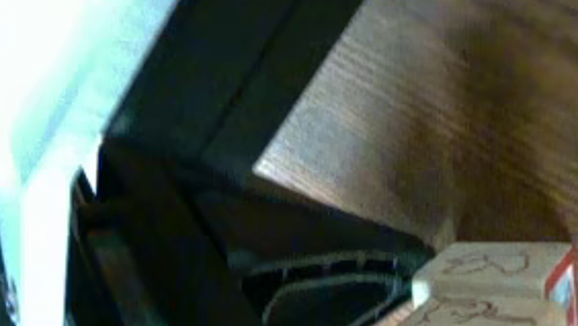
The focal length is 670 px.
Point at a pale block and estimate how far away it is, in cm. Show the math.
Position in the image: (480, 269)
Edges: (427, 264), (577, 289)
Apparent span = sqrt((577 - 427)^2 + (289 - 264)^2) = 152 px
True span ≈ 3.6 cm
Depth = focal length * true span / apparent span = 670 * 3.6 / 152 = 15.9 cm
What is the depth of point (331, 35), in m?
0.089
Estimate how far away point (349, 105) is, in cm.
19.3
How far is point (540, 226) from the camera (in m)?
0.168
